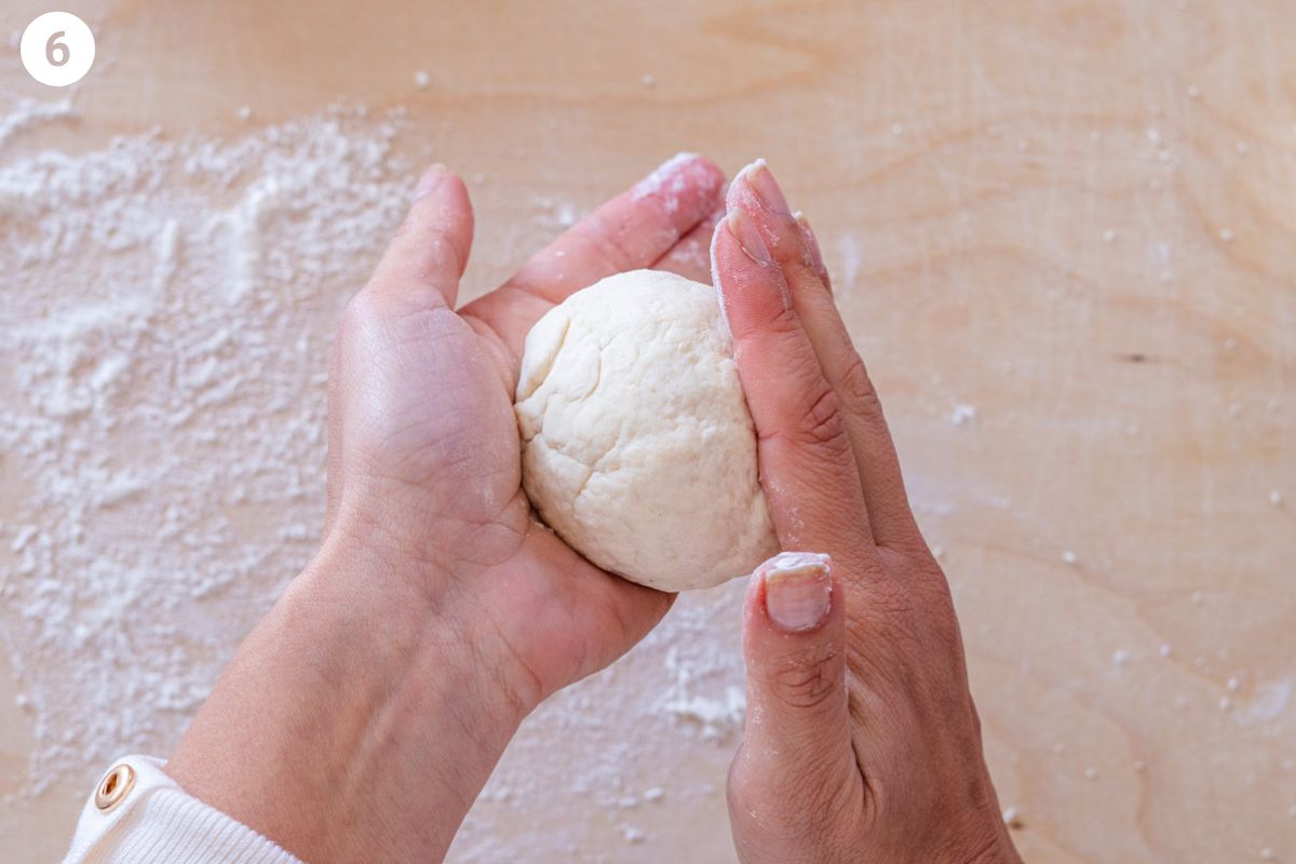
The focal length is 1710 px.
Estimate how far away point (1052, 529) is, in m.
0.491
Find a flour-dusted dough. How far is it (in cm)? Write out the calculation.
Location: (642, 433)
Edges: (595, 285), (693, 585)
Size in the image = sqrt((693 - 595)^2 + (585 - 285)^2) = 316 px
Actual size: about 7.2 cm
Distance = focal length * actual size / size in the image = 1710 * 7.2 / 316 = 39.0 cm
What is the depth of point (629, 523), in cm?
38.7
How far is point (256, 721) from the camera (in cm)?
36.0
